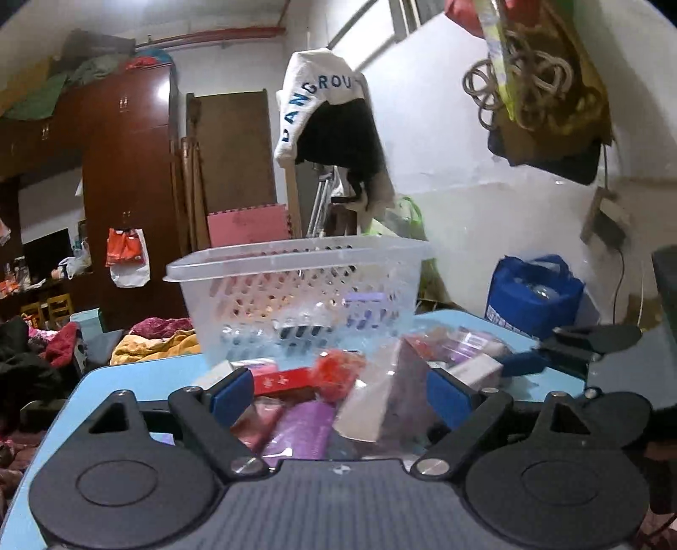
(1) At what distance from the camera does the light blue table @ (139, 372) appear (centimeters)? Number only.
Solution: 32.7
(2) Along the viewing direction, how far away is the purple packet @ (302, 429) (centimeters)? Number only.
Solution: 17.0
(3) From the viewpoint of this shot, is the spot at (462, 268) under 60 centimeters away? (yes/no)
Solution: No
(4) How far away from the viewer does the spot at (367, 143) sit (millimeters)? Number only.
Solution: 1316
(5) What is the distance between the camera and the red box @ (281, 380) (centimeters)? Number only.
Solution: 22.1
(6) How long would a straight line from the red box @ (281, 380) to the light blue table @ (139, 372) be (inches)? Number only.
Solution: 9.2
